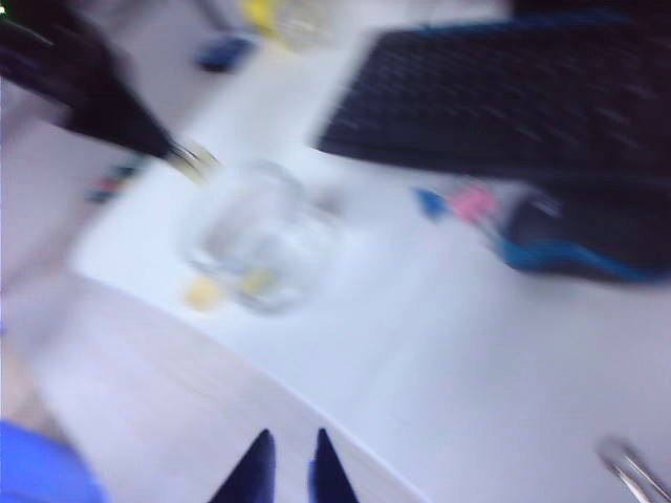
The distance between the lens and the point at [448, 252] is 32.4 cm.
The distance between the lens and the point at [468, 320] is 28.7 cm.
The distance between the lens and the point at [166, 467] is 39.9 cm.
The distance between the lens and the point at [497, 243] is 28.7 cm.
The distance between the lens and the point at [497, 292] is 28.9 cm.
